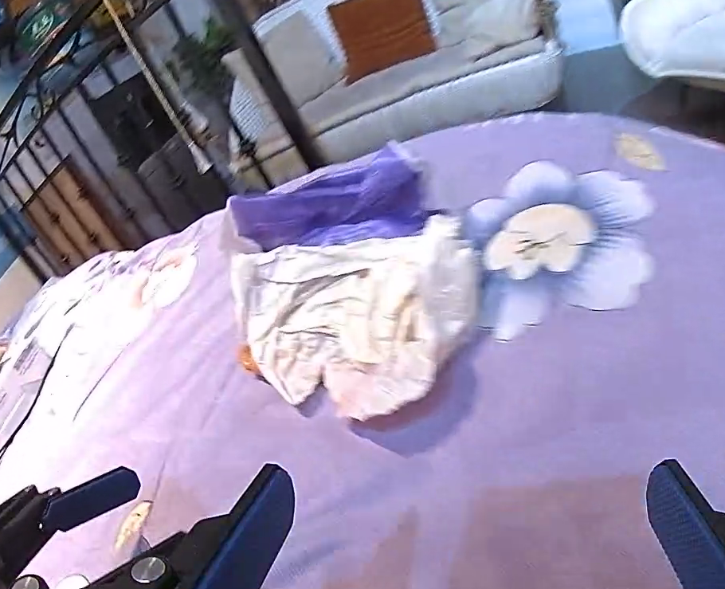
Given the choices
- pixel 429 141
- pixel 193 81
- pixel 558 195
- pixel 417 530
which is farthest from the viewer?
pixel 193 81

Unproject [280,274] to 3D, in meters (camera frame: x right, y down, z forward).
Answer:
(-0.050, -0.012, 0.296)

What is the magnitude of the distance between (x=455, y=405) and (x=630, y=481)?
0.09m

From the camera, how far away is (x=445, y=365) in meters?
0.25

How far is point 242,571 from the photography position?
83 mm

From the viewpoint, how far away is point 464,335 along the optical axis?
0.25 metres

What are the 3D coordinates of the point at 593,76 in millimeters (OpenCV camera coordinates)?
(882, -918, 1699)

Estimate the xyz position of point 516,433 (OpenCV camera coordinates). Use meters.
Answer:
(0.064, 0.059, 0.195)

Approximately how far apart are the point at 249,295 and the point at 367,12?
5.522ft

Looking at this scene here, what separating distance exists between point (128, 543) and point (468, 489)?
23.4 cm

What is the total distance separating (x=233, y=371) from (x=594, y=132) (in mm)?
313

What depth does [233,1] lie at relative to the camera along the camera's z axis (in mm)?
758

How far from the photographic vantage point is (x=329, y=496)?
0.725ft

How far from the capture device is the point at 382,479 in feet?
0.70

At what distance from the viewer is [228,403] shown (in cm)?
32.1

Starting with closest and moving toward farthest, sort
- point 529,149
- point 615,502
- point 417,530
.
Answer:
point 615,502 → point 417,530 → point 529,149

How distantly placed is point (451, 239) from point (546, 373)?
0.08 m

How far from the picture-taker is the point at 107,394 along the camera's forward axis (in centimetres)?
43.3

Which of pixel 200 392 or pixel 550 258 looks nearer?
pixel 550 258

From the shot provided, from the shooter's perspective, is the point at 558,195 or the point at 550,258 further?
the point at 558,195

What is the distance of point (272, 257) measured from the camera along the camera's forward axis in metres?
0.30

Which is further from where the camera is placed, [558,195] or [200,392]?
[200,392]
